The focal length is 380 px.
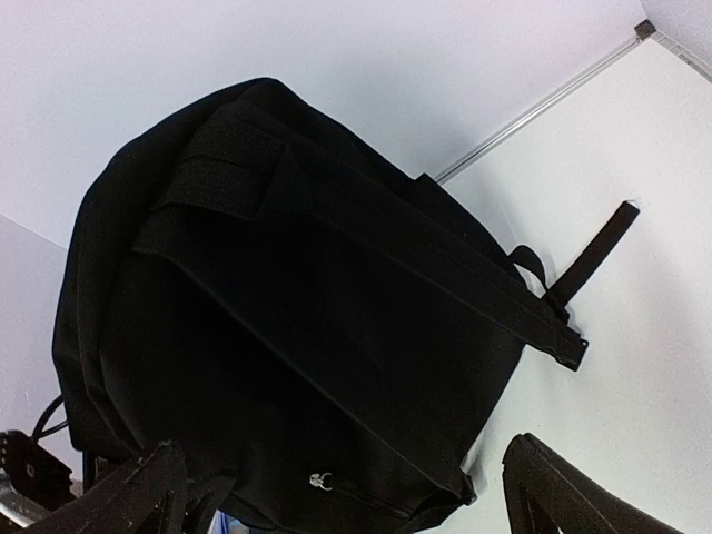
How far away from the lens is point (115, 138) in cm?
54.6

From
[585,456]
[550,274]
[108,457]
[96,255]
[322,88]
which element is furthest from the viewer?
[322,88]

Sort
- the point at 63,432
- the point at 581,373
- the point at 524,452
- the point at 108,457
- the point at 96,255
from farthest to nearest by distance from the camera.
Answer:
the point at 63,432 → the point at 581,373 → the point at 108,457 → the point at 96,255 → the point at 524,452

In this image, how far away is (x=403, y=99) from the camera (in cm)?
52.2

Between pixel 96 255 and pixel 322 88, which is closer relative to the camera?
pixel 96 255

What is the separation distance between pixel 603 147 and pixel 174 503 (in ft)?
1.672

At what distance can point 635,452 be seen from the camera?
0.783 ft

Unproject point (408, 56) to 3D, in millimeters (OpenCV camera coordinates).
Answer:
(83, -289, 466)

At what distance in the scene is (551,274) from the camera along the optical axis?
384mm

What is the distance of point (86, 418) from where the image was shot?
0.200 m

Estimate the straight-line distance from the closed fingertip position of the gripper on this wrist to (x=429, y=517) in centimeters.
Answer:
30.9

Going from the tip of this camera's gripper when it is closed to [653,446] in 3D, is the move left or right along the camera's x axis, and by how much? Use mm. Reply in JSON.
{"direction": "right", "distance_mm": 257}

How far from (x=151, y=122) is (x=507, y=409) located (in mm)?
638

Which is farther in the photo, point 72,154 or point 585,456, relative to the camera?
point 72,154

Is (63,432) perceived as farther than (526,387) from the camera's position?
Yes

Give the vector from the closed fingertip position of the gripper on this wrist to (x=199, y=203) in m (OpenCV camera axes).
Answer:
(-0.074, -0.082, 0.081)

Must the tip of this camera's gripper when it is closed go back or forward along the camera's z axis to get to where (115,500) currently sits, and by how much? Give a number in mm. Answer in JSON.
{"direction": "back", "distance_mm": 37}

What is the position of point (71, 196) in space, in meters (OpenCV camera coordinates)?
(-0.567, -0.146, 0.638)

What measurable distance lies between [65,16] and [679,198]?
2.626 ft

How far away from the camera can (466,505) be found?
1.105 feet

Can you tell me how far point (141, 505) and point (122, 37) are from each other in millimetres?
579

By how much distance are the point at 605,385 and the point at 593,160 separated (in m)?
0.264

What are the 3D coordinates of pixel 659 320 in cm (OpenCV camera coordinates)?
(28.5, 4.9, 26.9)

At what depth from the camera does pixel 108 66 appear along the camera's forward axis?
440 mm

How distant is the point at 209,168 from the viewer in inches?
7.06

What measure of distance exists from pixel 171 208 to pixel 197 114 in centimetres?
6.4

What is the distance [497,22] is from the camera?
0.417 m
